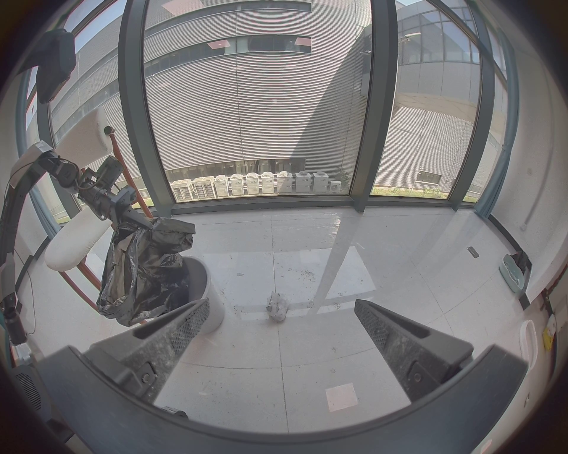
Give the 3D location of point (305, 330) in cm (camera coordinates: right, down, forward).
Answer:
(8.2, 37.6, 49.6)

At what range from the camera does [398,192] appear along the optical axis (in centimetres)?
113.3

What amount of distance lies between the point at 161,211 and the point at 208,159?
1.718 ft

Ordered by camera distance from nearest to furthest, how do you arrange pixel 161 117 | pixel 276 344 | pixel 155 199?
1. pixel 276 344
2. pixel 161 117
3. pixel 155 199

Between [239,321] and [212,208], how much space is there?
79.7 cm

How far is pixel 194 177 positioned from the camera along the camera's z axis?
96.3cm

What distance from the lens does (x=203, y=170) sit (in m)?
0.939

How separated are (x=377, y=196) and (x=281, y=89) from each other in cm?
103.0

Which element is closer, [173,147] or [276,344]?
[276,344]

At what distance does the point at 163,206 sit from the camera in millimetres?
925

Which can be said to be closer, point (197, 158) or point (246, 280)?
point (246, 280)

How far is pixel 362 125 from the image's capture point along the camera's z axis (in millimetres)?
800

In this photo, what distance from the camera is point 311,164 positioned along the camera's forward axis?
3.218ft

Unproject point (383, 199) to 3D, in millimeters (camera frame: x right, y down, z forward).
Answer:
(814, -230, 1093)

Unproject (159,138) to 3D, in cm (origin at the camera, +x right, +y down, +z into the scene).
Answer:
(-80.6, -57.5, 73.6)

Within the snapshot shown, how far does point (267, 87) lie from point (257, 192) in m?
0.676

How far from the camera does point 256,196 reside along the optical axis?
3.654 feet

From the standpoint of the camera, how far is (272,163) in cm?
95.8

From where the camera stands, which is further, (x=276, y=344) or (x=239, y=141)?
(x=239, y=141)

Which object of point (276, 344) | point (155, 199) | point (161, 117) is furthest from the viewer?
point (155, 199)

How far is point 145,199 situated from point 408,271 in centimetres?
191.2

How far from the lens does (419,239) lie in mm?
840

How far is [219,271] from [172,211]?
0.714 m
